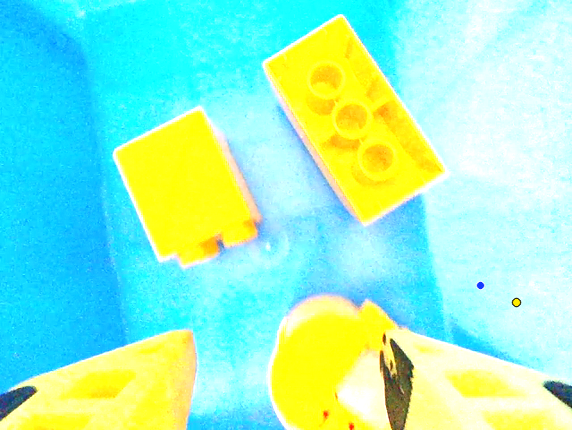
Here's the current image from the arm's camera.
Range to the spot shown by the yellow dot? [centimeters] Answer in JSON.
{"answer_cm": 8.5}

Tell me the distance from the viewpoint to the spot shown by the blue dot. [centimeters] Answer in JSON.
{"answer_cm": 10.1}

